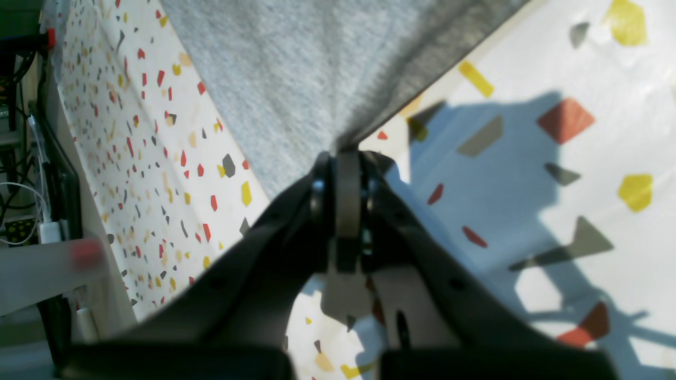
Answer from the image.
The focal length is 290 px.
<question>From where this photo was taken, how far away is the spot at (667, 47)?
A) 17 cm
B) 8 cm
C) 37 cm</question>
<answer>B</answer>
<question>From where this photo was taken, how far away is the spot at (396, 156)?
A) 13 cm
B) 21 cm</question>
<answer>A</answer>
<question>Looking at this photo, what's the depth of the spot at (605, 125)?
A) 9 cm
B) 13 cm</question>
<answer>A</answer>
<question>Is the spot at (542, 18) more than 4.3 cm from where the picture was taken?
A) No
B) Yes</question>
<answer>B</answer>
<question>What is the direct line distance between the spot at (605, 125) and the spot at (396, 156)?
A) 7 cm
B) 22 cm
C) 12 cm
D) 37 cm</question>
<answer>A</answer>
